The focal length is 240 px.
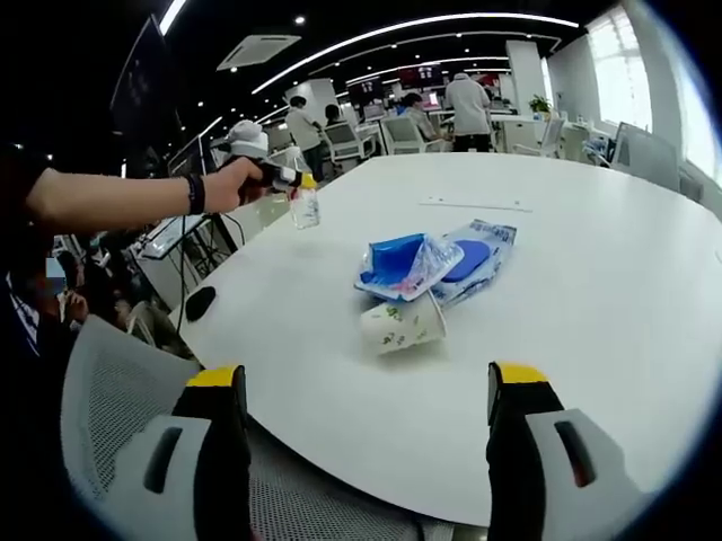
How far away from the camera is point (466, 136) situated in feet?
7.005

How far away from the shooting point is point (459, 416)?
0.183 m

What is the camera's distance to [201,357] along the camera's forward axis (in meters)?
0.318

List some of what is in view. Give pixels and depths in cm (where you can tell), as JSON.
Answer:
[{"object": "table", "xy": [632, 293]}, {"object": "tipped cup", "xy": [402, 325], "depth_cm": 23.5}]

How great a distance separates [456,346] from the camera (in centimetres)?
24.9

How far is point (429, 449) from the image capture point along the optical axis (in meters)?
0.165

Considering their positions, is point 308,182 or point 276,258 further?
point 276,258

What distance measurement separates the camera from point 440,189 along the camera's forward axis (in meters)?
0.617

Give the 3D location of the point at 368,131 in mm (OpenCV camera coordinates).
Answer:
(49, -2009, 3159)

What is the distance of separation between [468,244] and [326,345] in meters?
0.275

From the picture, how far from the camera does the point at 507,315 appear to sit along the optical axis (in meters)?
0.260

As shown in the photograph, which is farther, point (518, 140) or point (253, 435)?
point (518, 140)

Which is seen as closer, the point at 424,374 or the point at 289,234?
the point at 424,374

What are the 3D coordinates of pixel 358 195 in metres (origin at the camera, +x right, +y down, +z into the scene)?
(-0.021, -0.221, 0.724)

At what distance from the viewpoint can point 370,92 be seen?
2837mm

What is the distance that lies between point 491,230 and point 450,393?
0.955 ft

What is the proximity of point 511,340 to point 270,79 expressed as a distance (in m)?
5.796

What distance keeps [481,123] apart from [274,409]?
8.888 ft
